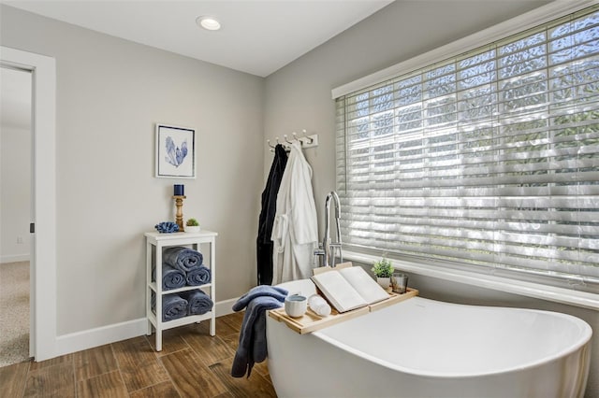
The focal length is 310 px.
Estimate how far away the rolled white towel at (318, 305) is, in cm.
154.8
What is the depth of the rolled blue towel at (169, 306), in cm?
243.2
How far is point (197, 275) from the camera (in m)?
2.529
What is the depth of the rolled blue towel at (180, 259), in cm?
249.2
